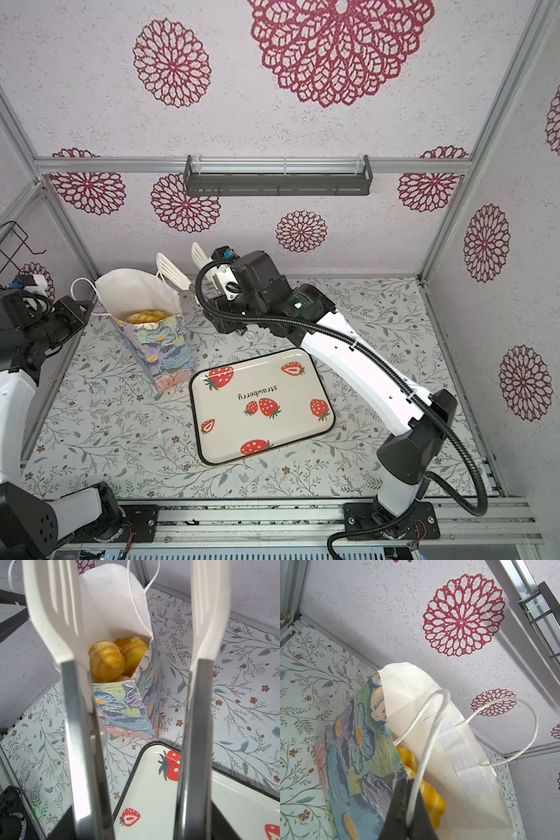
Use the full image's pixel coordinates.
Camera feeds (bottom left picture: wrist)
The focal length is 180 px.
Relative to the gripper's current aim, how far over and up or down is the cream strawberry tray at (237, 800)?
Jog 0.183 m right and 0.251 m down.
